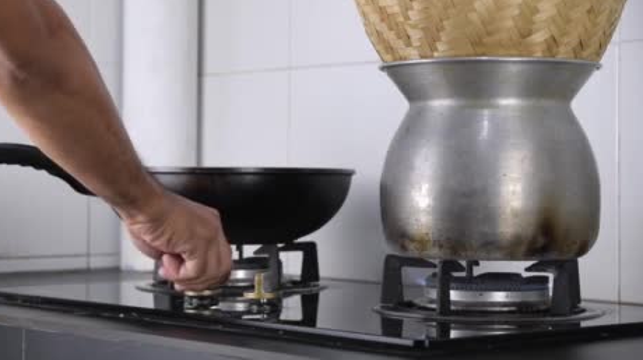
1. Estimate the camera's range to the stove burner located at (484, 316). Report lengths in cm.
203 cm
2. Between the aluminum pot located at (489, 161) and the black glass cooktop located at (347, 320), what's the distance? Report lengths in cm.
21 cm
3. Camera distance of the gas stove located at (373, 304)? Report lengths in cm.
221 cm
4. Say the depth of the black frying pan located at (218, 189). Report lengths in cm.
225 cm
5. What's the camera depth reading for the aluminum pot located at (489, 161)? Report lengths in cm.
199 cm
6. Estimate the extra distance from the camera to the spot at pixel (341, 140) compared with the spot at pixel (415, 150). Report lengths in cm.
59 cm
